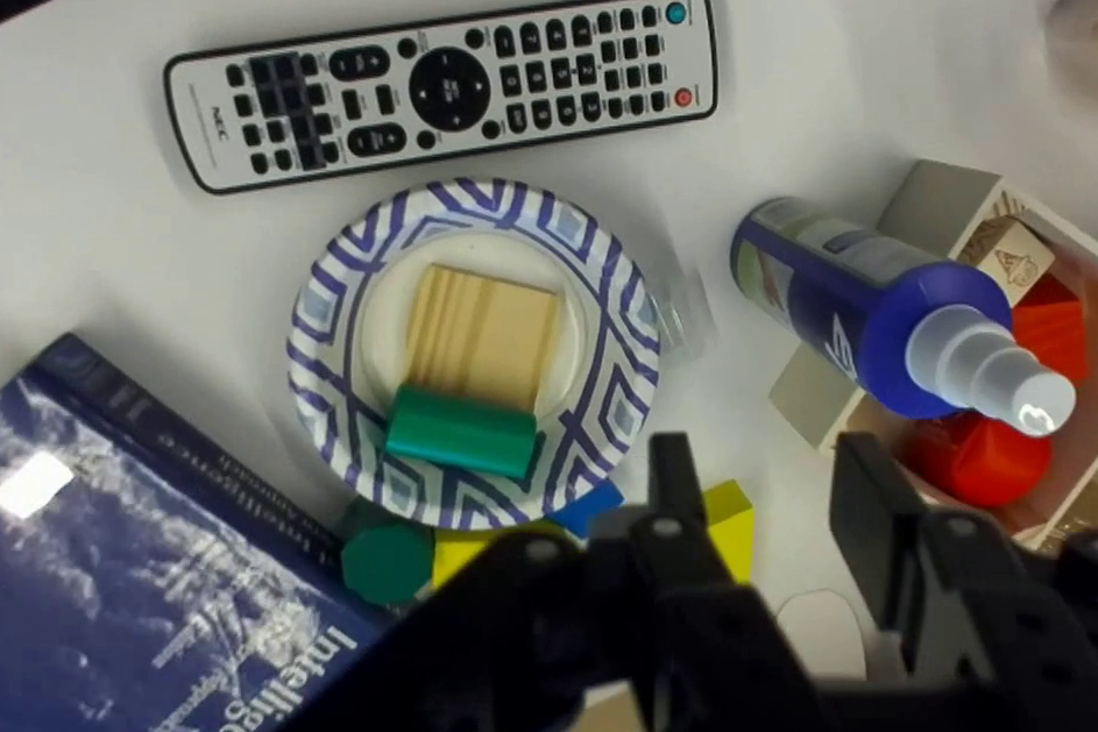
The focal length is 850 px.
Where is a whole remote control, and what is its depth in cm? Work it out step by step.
Position in the image: (441, 89)
Opposite edges: (174, 128), (715, 53)
Size in pixels = √((715 - 174)² + (128 - 53)²) = 546 px
Real size ≈ 20.6 cm
Depth = focal length × real size / size in pixels = 850 × 20.6 / 546 = 32.1 cm
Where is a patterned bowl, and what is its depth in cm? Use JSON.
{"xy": [613, 423], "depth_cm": 37.5}
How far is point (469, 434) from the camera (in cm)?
36.0
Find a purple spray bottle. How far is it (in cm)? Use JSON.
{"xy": [843, 286], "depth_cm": 28.1}
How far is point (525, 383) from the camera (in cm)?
38.4
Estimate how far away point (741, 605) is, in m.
0.101
